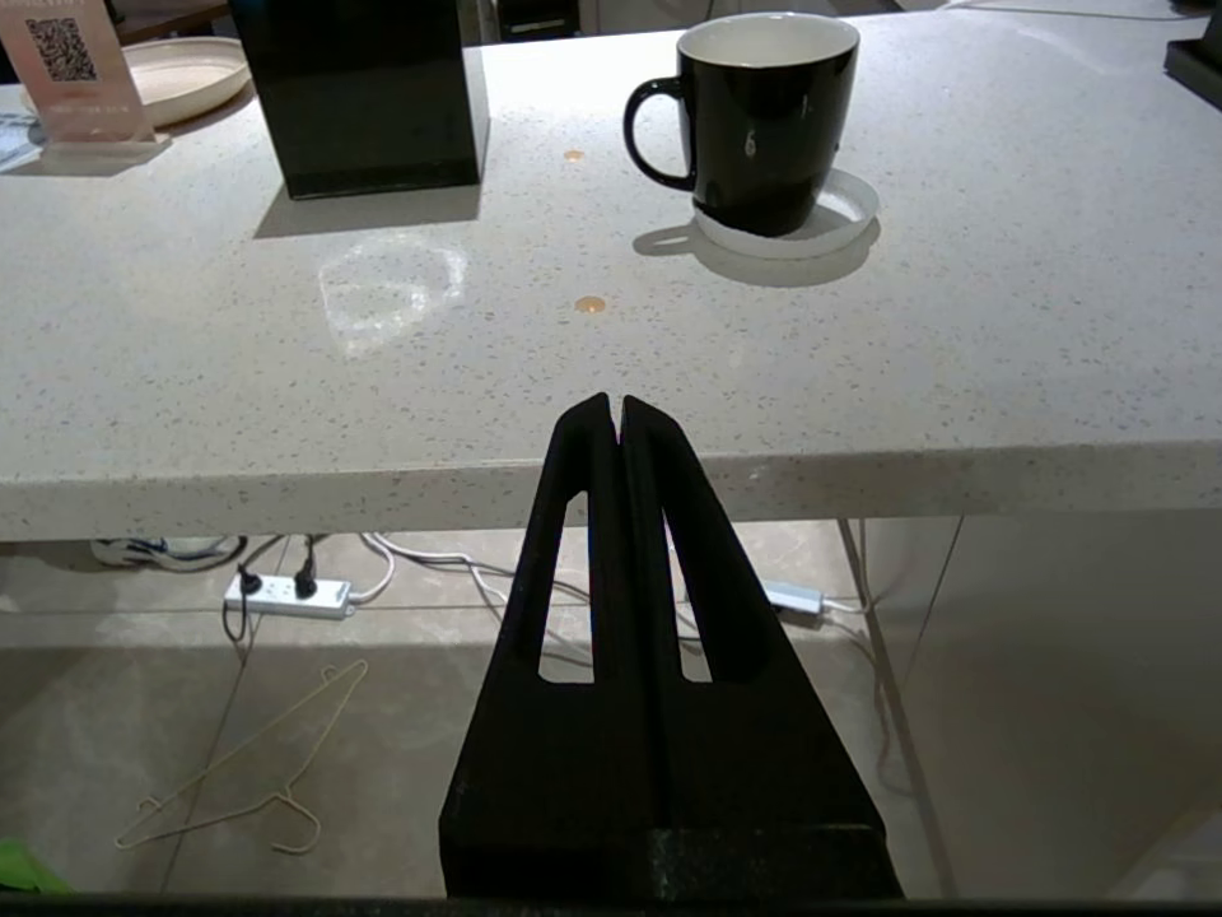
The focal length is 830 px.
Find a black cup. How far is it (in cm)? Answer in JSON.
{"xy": [761, 84], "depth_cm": 39.8}
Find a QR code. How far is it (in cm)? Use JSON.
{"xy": [77, 68], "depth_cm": 57.8}
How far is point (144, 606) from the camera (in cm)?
143.3
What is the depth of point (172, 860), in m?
1.13
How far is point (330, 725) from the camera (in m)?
1.25
